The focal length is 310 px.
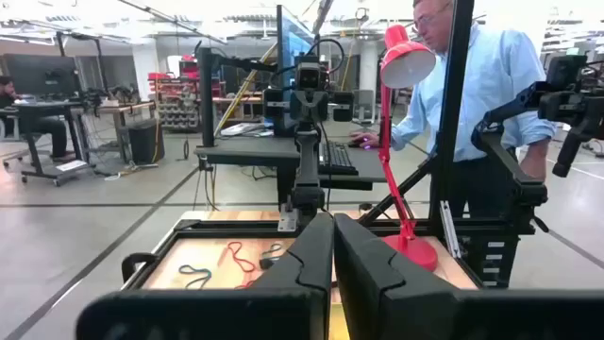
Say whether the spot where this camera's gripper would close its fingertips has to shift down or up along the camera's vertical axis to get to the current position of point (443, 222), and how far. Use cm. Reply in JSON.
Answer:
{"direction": "down", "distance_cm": 11.0}

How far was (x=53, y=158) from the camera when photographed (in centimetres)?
393.3

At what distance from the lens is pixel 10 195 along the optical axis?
3206 mm

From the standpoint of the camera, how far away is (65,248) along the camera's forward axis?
2.33 meters

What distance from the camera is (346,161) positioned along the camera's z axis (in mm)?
1265

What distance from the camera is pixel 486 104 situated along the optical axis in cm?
91.4

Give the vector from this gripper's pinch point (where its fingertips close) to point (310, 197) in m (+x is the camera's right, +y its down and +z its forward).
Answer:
(0.003, 0.041, 0.633)

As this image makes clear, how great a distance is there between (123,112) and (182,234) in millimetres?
4224

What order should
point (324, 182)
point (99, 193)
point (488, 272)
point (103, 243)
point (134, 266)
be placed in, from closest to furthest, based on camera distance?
1. point (134, 266)
2. point (488, 272)
3. point (324, 182)
4. point (103, 243)
5. point (99, 193)

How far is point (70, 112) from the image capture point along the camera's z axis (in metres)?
3.67

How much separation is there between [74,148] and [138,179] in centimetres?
113.9

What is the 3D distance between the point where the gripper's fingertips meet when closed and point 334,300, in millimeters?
507

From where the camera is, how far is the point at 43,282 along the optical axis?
6.458ft

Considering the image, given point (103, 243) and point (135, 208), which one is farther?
point (135, 208)

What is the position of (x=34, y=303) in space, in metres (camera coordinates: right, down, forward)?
(-1.610, 0.778, 1.804)

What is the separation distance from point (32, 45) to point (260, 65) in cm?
507.7

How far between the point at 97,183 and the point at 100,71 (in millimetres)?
2122

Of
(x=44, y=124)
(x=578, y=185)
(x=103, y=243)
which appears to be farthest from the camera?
(x=44, y=124)

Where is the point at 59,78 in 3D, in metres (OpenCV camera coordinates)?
(-2.849, -1.096, 3.518)

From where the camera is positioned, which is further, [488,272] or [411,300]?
[488,272]

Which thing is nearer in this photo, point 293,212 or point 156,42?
point 293,212

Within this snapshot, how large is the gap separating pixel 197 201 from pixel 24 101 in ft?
7.89

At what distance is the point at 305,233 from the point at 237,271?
689mm

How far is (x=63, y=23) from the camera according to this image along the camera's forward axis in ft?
14.37

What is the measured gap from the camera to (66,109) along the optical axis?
3616mm

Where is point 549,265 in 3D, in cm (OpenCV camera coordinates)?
(150.3, 56.9, 185.1)

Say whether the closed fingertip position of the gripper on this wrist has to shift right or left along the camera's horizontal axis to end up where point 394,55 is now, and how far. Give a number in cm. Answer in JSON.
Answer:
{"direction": "right", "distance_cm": 18.0}
